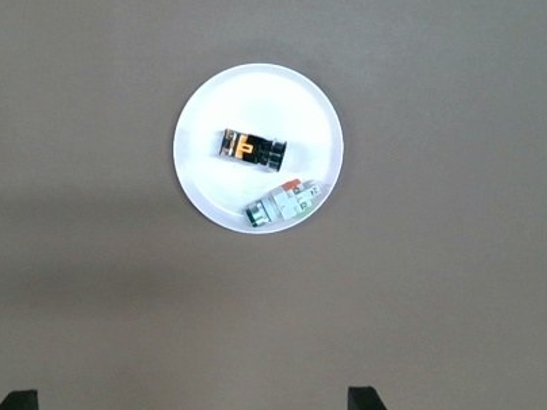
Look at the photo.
Seen from the camera, the spot at (270,146) lies at a depth of 55.3 cm.
In this image, the depth of the spot at (95,218) is roughly 58.1 cm.
The depth of the spot at (73,96) is 55.6 cm.
